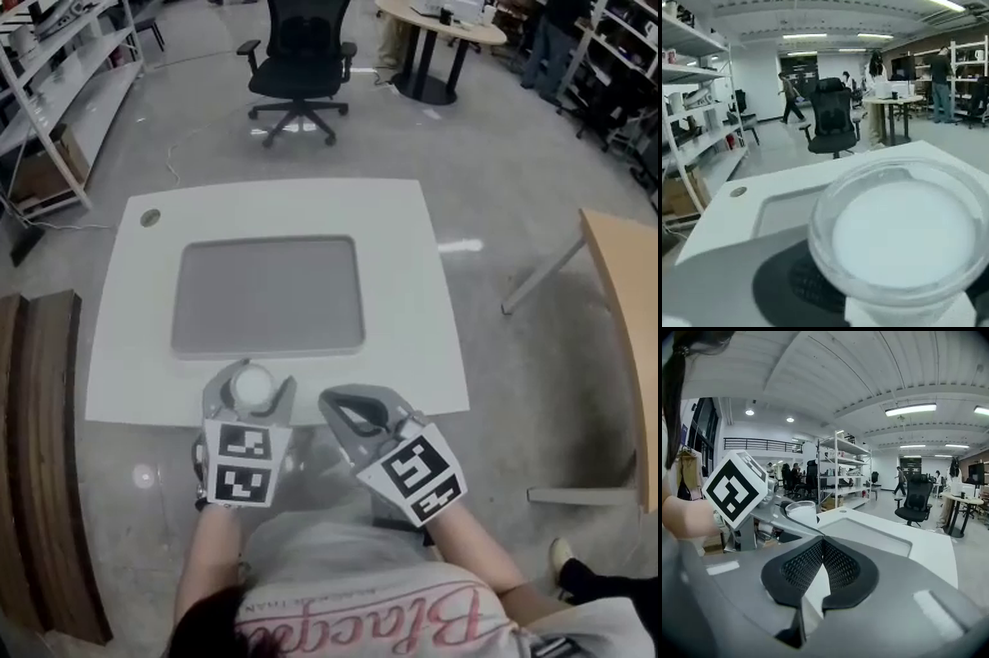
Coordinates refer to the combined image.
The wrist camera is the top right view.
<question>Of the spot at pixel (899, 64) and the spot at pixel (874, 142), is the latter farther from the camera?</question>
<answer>No.</answer>
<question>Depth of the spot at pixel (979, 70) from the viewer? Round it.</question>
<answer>1.9 m.</answer>
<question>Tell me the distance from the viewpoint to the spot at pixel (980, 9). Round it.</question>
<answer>1.3 m.</answer>
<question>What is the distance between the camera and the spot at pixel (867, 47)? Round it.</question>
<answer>4.2 m.</answer>
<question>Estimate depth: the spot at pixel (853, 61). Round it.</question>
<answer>4.5 m.</answer>
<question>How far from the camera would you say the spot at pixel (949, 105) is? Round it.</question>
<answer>2.2 m.</answer>
